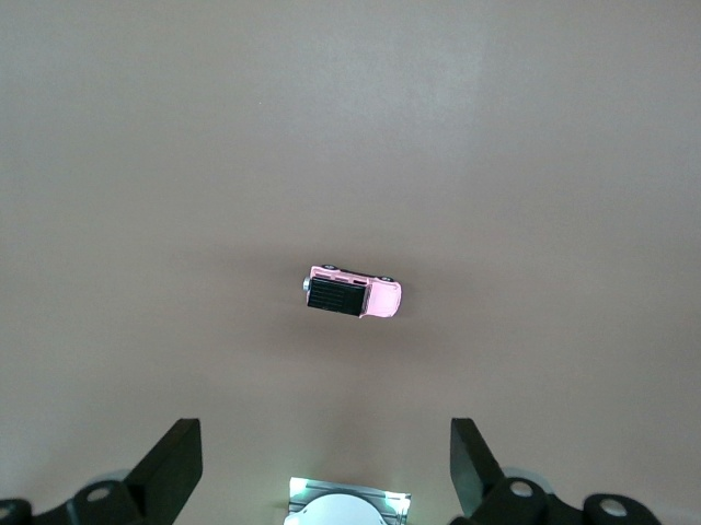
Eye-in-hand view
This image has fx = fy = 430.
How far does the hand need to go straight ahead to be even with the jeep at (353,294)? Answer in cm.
around 38.1 cm
